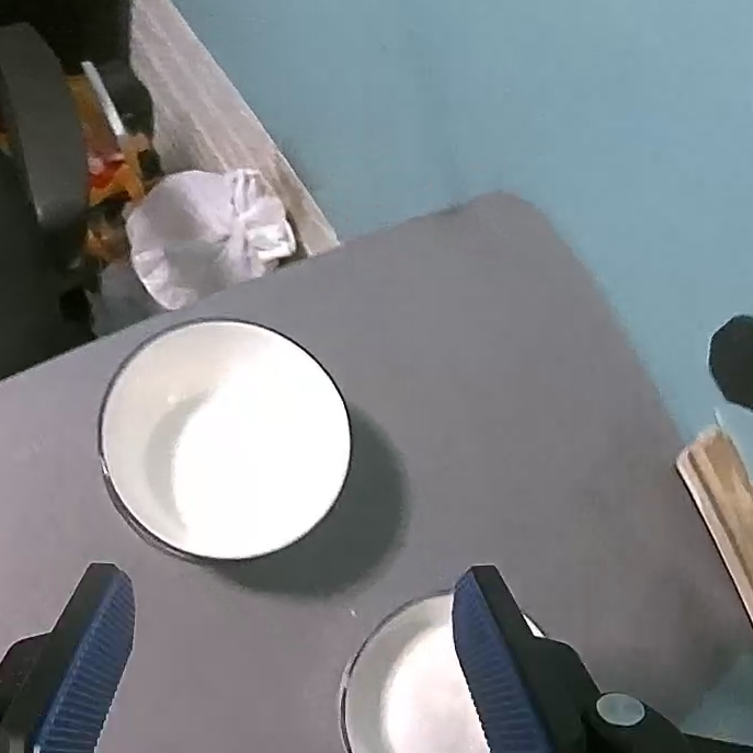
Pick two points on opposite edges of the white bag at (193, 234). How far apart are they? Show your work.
Physical size ≈ 19.7 cm
Opposite edges: (130, 260), (279, 200)
Apparent size = √((279 - 130)² + (260 - 200)²) = 161 px
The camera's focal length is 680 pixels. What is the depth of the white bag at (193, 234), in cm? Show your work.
Depth = focal length · physical size / apparent size = 680 · 19.7 / 161 = 83.2 cm
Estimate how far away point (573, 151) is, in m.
0.403
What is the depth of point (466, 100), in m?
0.471
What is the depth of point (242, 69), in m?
0.759
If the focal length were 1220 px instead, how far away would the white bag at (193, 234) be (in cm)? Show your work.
Depth = focal length · physical size / apparent size = 1220 · 19.7 / 161 = 149.3 cm
